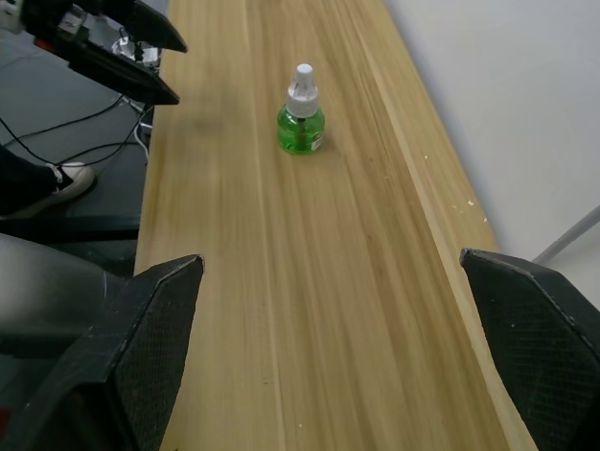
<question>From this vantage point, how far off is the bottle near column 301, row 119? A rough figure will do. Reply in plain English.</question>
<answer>33 centimetres from the camera.</answer>
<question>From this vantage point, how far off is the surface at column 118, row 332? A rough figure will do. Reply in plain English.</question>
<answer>6 centimetres from the camera.</answer>
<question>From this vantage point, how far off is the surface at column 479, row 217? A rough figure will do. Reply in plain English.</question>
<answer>32 centimetres from the camera.</answer>
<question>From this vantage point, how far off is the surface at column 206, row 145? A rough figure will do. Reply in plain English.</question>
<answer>35 centimetres from the camera.</answer>
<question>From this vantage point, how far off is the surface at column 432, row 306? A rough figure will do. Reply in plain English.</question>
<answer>28 centimetres from the camera.</answer>
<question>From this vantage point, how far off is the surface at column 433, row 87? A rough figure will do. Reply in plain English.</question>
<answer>40 centimetres from the camera.</answer>
